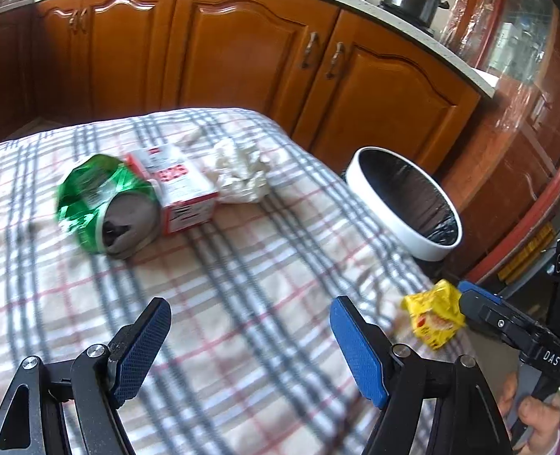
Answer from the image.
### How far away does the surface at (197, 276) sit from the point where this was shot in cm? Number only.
17.3

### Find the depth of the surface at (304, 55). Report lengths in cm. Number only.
54.7

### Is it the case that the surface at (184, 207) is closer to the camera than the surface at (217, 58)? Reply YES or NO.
YES.

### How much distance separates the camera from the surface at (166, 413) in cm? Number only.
10.5

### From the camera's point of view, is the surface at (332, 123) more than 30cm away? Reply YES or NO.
YES.

